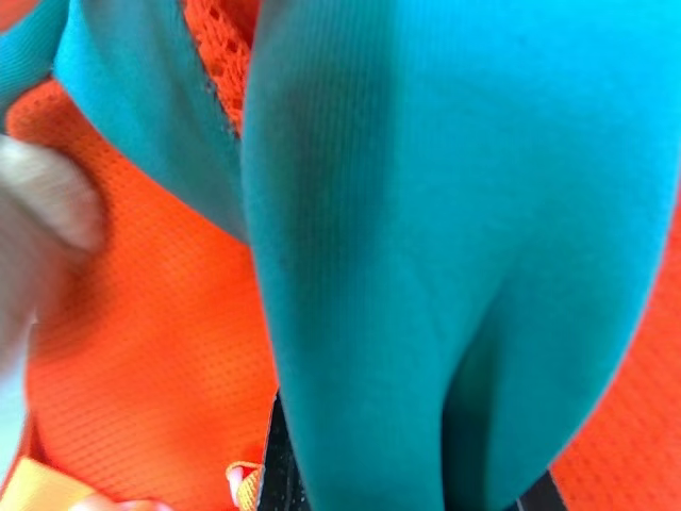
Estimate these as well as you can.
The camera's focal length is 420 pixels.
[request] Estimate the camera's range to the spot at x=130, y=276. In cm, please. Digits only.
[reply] 11.0
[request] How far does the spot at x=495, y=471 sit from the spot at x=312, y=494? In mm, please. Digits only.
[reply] 26
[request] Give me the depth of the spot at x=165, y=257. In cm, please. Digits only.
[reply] 10.6
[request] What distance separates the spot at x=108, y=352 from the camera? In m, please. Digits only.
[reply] 0.115
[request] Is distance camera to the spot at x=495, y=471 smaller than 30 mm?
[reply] No.
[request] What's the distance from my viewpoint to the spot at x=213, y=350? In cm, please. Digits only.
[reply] 10.7
